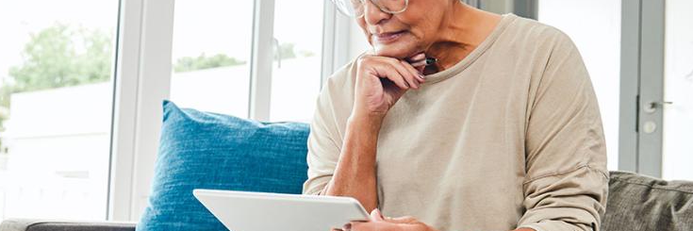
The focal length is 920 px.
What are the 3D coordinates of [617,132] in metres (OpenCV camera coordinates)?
(1.31, 0.08, 4.53)

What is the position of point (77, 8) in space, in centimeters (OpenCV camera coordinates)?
(-81, -32, 275)

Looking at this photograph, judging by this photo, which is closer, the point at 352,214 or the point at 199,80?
the point at 352,214

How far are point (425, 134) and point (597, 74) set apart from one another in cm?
334

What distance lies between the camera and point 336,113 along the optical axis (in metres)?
1.66

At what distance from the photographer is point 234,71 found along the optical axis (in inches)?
132

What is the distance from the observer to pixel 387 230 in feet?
3.73

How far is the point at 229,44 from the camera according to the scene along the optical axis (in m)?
3.34

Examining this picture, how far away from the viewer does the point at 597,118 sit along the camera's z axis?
4.56 ft

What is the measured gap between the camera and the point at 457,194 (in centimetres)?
143

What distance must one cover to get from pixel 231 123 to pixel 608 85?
2917 mm

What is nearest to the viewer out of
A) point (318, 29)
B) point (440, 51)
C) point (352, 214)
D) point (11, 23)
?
point (352, 214)

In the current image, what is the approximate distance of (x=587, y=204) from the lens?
132cm

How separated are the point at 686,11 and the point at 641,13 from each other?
0.21m

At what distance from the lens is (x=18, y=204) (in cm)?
261

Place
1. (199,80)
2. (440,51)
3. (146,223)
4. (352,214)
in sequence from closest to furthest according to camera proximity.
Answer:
(352,214), (440,51), (146,223), (199,80)

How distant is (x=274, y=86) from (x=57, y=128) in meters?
1.06

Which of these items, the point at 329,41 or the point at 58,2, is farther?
the point at 329,41

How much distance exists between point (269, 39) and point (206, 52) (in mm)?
324

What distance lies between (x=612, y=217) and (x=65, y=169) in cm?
166

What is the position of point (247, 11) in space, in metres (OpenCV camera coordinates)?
(-0.37, -0.38, 3.41)

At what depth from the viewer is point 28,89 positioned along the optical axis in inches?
103
